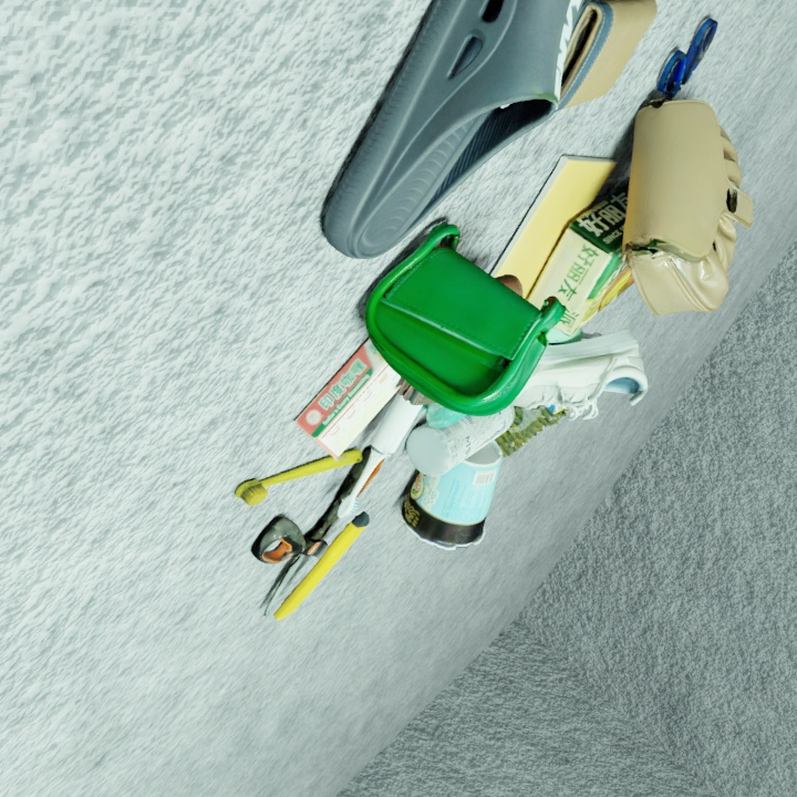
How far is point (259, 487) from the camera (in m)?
0.888
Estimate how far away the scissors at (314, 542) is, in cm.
102.6
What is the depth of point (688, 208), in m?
0.949
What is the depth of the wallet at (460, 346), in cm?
88.0
